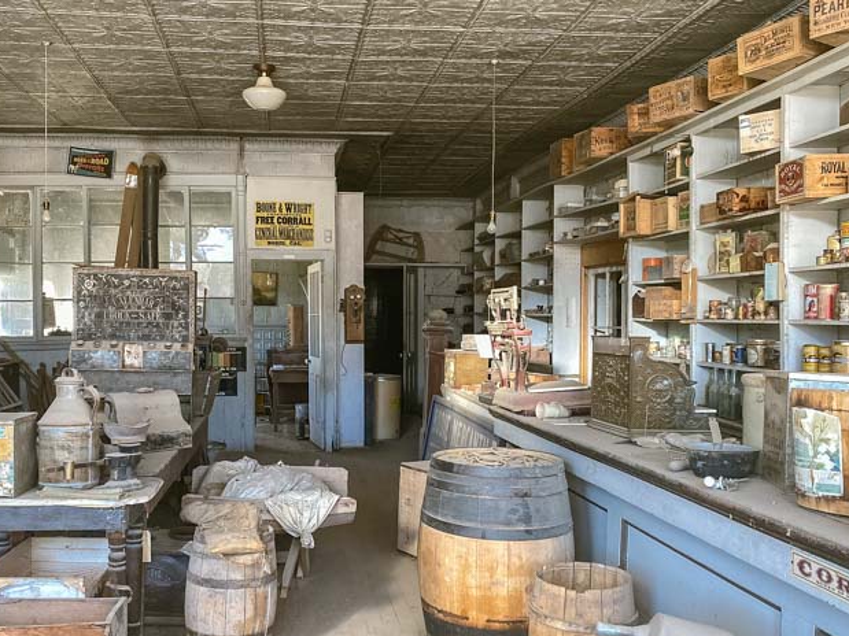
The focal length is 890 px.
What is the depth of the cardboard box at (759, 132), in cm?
511.7
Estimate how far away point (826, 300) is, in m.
4.859
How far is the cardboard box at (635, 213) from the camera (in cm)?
677.0
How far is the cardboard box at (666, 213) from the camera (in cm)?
652.7
